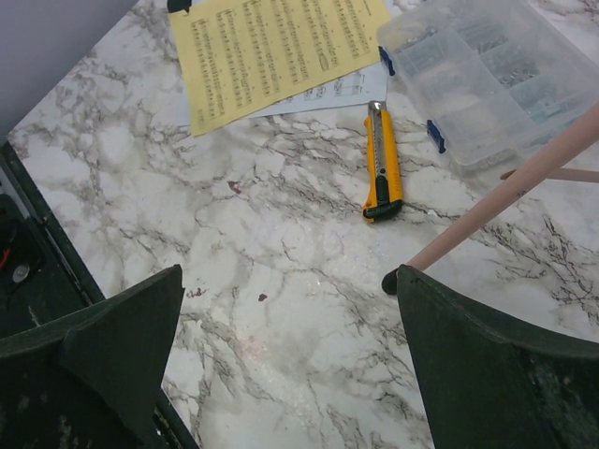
Operator: Estimate the distance between the camera and the spot at pixel (102, 63).
Robot: 26.6 inches
Operator: Work out how far the spot at pixel (356, 238) is from the camera's viewpoint.
Robot: 14.5 inches
Operator: From the spot at pixel (51, 104), how far is the spot at pixel (80, 247)?
Robot: 14.1 inches
Operator: Give the 3D distance separating the spot at pixel (321, 359) and the spot at pixel (548, 199).
Robot: 9.7 inches
Operator: If I'm looking through this camera, how far away is the spot at pixel (51, 104)?
Robot: 26.9 inches
